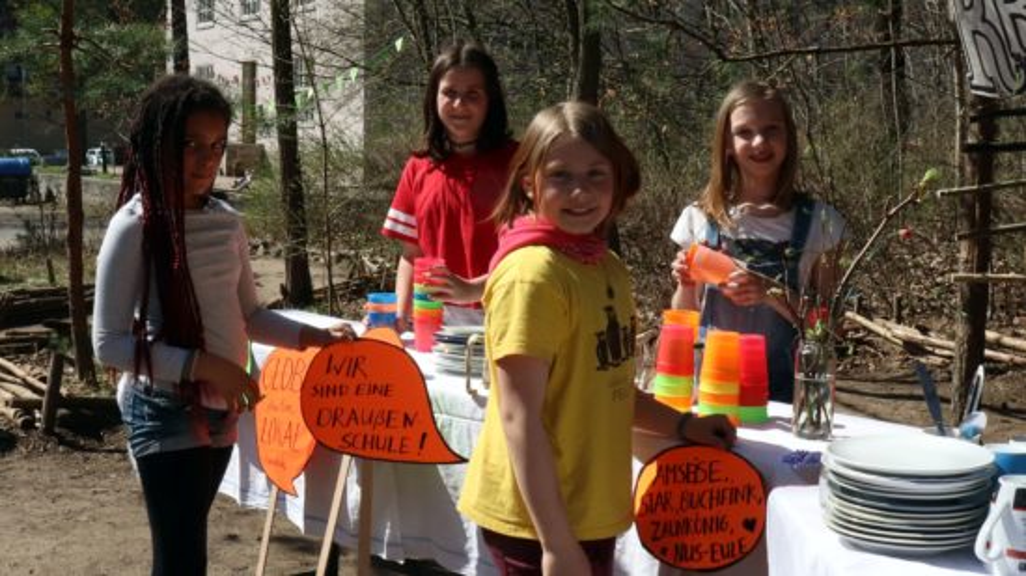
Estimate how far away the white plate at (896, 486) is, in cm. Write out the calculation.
Opposite edges: (819, 482), (991, 490)
Real size ≈ 27.5 cm
Size in pixels = √((991 - 819)² + (490 - 482)²) = 172 px
Focal length ≈ 1170 px
Depth = focal length · real size / size in pixels = 1170 · 27.5 / 172 = 187.1 cm
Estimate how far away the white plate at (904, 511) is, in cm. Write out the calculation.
Opposite edges: (823, 509), (987, 510)
Real size ≈ 26.2 cm
Size in pixels = √((987 - 823)² + (510 - 509)²) = 164 px
Depth = focal length · real size / size in pixels = 1170 · 26.2 / 164 = 186.9 cm
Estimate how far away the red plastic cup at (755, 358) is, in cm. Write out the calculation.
Opposite edges: (741, 334), (767, 389)
Real size ≈ 14.0 cm
Size in pixels = √((767 - 741)² + (389 - 334)²) = 61 px
Depth = focal length · real size / size in pixels = 1170 · 14.0 / 61 = 268.5 cm
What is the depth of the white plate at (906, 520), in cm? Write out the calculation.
Opposite edges: (825, 522), (983, 520)
Real size ≈ 25.3 cm
Size in pixels = √((983 - 825)² + (522 - 520)²) = 158 px
Depth = focal length · real size / size in pixels = 1170 · 25.3 / 158 = 187.3 cm
